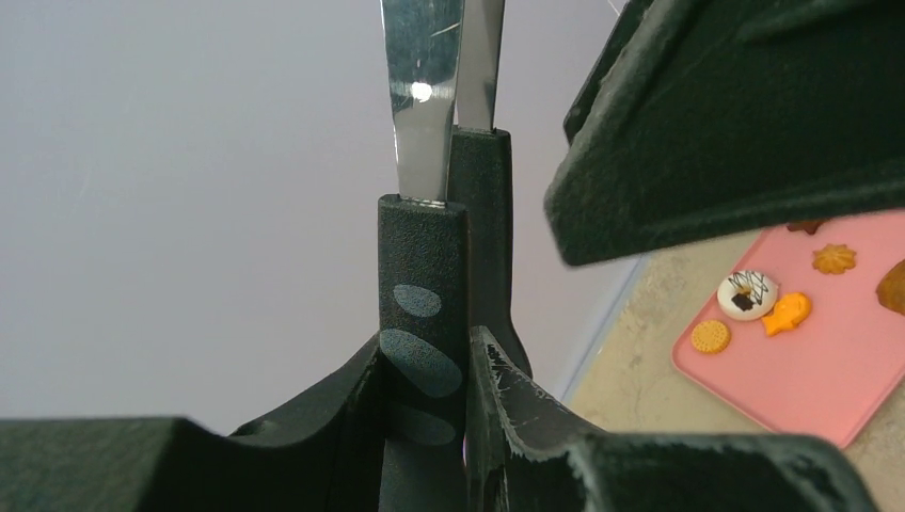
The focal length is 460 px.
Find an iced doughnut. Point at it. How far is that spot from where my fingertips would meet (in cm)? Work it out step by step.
Where the fingertips would meet: at (435, 338), depth ≈ 14.8 cm
Iced doughnut: at (749, 290), depth ≈ 57.9 cm
Forward = object depth - fingertip depth = 57.9 - 14.8 = 43.1 cm
Right of the fingertips ≈ 37.8 cm
Down from the fingertips ≈ 1.4 cm
Straight-line distance = √(forward² + right² + down²) = √(43.1² + 37.8² + 1.4²) = 57.3 cm
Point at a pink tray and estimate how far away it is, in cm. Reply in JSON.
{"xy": [809, 379], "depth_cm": 50.5}
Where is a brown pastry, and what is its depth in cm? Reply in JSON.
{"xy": [834, 258], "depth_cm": 55.1}
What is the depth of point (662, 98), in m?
0.056
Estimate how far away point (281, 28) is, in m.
0.504
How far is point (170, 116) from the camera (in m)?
0.468
